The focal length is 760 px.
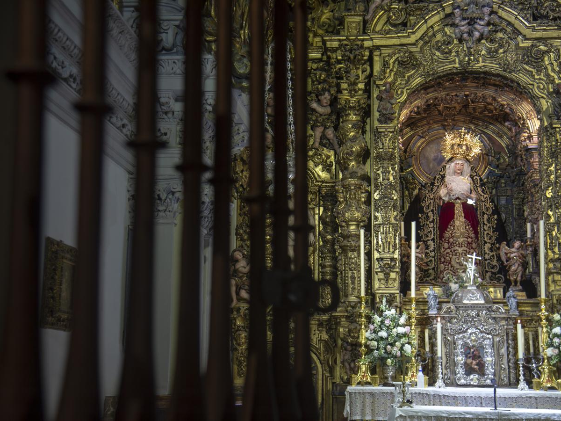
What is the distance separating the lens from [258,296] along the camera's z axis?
69.3 inches

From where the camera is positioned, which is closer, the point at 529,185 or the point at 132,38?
the point at 132,38

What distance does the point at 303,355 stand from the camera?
214cm

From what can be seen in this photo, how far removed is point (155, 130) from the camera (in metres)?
1.55

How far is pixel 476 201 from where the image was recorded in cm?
1599

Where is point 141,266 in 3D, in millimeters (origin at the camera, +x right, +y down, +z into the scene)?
(-272, 110, 1485)

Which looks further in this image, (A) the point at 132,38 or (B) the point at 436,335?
(B) the point at 436,335

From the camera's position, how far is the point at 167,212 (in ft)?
30.1

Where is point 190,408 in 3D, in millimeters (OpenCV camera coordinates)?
(-179, 392, 1503)

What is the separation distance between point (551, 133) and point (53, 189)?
34.6 ft

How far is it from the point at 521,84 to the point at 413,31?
93.3 inches

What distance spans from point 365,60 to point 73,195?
929 cm

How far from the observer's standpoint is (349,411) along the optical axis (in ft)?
41.0

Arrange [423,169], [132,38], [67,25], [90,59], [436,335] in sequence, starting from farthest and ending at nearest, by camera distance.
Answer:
[423,169]
[436,335]
[132,38]
[67,25]
[90,59]

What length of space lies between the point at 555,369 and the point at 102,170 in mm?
13279

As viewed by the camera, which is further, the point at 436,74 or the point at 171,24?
the point at 436,74

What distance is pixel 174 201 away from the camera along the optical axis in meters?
9.17

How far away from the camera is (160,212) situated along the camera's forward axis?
9159mm

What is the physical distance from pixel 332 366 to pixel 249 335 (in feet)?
42.0

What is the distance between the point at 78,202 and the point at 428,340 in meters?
13.1

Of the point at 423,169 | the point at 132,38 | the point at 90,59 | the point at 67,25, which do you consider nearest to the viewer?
the point at 90,59

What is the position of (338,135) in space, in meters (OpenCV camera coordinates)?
(1.14, -1.46, 14.87)

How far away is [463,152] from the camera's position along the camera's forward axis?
631 inches
